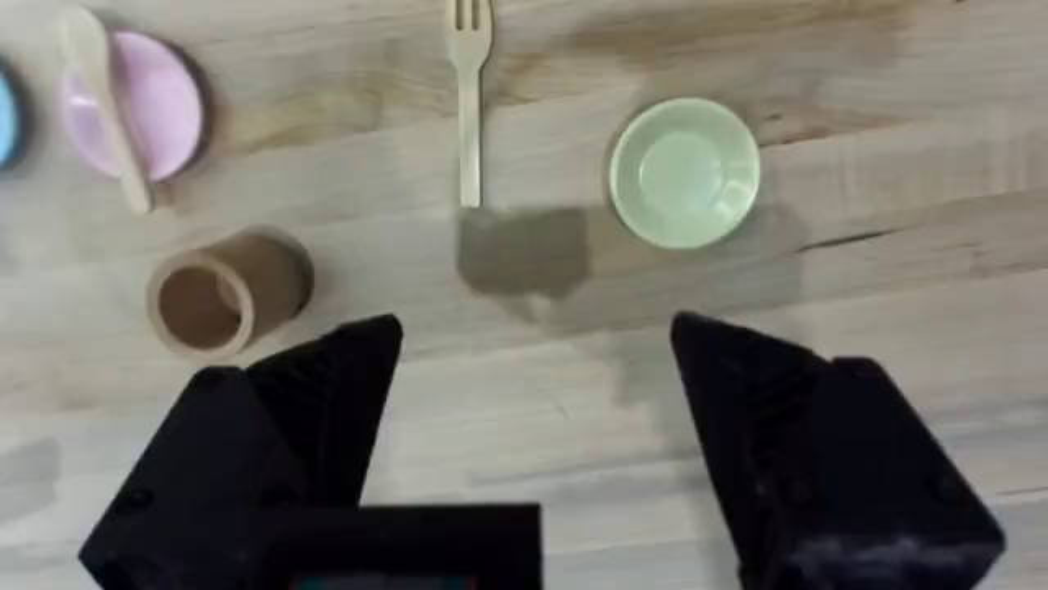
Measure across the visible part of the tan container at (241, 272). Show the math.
Real size ≈ 5.5 cm
Edge pixels: (213, 244), (249, 345)
Size in the image = √((249 − 213)² + (345 − 244)²) = 107 px
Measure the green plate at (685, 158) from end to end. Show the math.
Real size ≈ 7.8 cm
Edge pixels: (685, 99), (685, 248)
Size in the image = 248 − 99 = 149 px
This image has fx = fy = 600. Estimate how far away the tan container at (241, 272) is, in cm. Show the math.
Depth = focal length × real size / size in the image = 600 × 5.5 / 107 = 30.8 cm
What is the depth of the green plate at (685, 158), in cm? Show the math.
Depth = focal length × real size / size in the image = 600 × 7.8 / 149 = 31.4 cm
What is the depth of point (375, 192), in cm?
34.2
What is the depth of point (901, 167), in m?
0.32
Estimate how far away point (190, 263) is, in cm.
29.9
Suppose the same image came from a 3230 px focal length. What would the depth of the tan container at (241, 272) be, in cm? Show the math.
Depth = focal length × real size / size in the image = 3230 × 5.5 / 107 = 166.0 cm
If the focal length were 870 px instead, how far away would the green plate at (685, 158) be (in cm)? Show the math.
Depth = focal length × real size / size in the image = 870 × 7.8 / 149 = 45.5 cm
